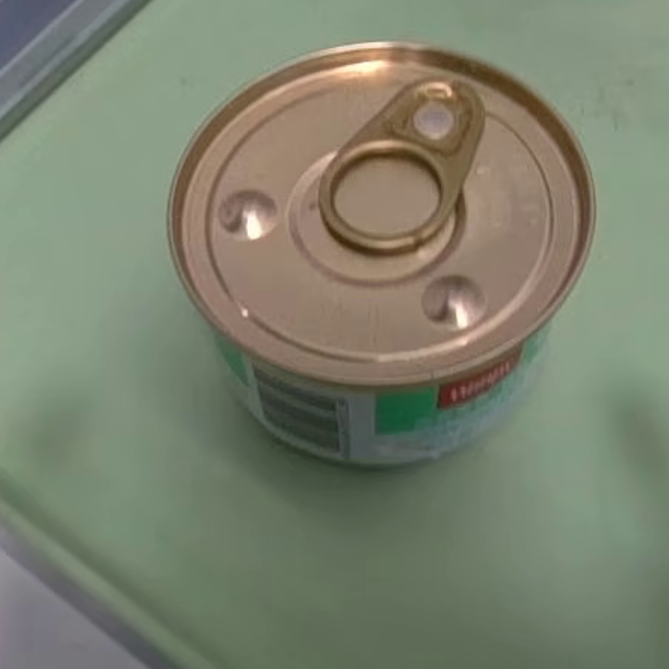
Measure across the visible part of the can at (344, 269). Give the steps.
True span: about 6.5 cm
Opposite edges: (216, 334), (582, 151)
Apparent span = sqrt((582 - 216)^2 + (334 - 151)^2) = 409 px
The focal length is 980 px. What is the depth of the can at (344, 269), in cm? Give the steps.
Depth = focal length * true span / apparent span = 980 * 6.5 / 409 = 15.6 cm
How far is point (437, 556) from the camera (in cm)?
16.7
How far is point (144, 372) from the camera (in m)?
0.189
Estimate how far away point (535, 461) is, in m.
0.172
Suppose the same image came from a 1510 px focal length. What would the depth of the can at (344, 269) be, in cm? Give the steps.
Depth = focal length * true span / apparent span = 1510 * 6.5 / 409 = 24.0 cm
